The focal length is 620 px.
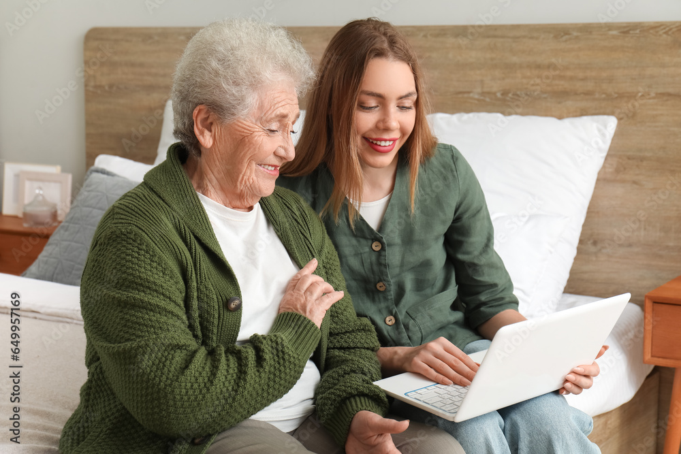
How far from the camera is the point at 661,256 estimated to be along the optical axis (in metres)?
1.84

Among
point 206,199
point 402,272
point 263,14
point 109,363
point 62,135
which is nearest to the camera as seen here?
point 109,363

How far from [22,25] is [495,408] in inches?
109

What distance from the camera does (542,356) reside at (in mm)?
974

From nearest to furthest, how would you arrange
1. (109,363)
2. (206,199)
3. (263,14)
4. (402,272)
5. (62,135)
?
1. (109,363)
2. (206,199)
3. (402,272)
4. (263,14)
5. (62,135)

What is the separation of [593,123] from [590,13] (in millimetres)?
344

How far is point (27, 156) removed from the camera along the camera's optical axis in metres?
2.93

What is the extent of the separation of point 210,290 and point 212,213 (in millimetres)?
157

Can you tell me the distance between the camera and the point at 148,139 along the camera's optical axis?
2.58 metres

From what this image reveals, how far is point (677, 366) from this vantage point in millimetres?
1485

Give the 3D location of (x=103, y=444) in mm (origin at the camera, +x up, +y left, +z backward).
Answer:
(-332, 363, -952)

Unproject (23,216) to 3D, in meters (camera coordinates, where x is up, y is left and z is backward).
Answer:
(0.04, 1.31, -2.58)

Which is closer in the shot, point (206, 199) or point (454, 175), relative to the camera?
point (206, 199)

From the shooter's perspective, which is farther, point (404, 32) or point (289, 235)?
point (404, 32)

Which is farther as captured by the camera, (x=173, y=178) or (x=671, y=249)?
(x=671, y=249)

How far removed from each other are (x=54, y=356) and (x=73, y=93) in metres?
1.67

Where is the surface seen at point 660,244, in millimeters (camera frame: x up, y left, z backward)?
(-50, -943, -1834)

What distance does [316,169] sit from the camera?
1.40 metres

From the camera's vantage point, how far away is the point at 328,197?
4.48 feet

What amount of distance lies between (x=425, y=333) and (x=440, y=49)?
1.07m

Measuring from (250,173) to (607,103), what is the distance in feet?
4.08

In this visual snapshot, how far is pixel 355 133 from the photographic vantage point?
1.30 m

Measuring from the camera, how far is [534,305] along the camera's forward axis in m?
1.64
